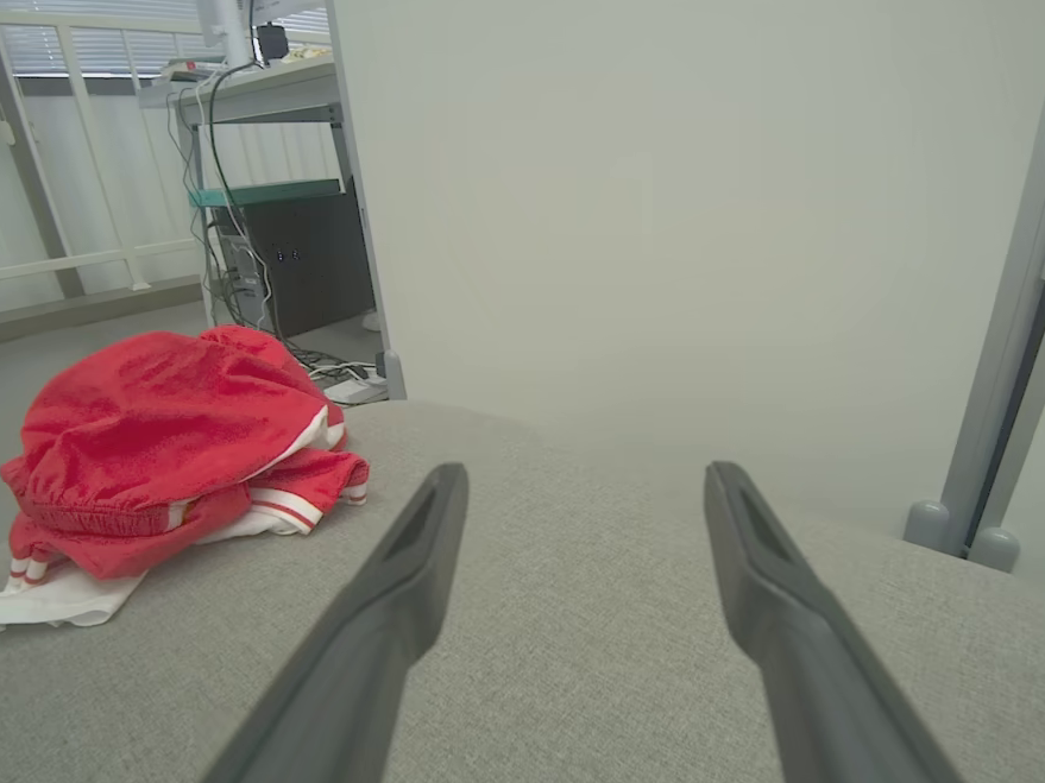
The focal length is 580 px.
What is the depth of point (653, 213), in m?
0.712
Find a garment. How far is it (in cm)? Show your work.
Position in the image: (182, 429)
Endpoints: (90, 356), (171, 556)
Size in the image = √((171 − 90)² + (556 − 356)²) = 216 px
Real size ≈ 13.4 cm
Distance = focal length × real size / size in the image = 580 × 13.4 / 216 = 36.0 cm
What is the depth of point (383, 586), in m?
0.077
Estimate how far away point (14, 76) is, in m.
2.074
